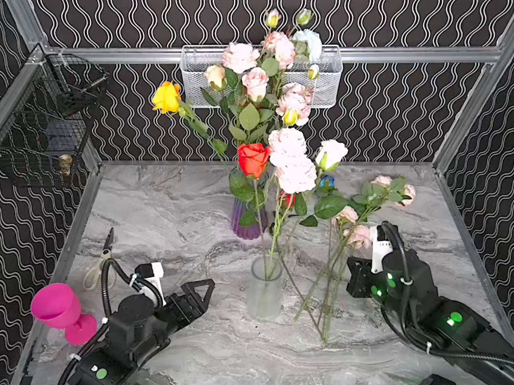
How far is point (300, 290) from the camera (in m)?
0.941
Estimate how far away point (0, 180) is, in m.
0.791
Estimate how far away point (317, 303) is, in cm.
91.9
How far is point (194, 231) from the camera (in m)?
1.057
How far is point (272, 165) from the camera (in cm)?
64.4
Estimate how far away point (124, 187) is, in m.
1.161
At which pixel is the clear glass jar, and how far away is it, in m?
(265, 283), 0.815 m
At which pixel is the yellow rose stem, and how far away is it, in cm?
(166, 95), 77.7 cm
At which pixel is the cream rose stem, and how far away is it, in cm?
(215, 75), 81.0 cm
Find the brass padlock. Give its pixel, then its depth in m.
(65, 159), 0.829 m
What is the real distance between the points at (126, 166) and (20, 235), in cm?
43.4
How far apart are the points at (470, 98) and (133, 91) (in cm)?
98.4
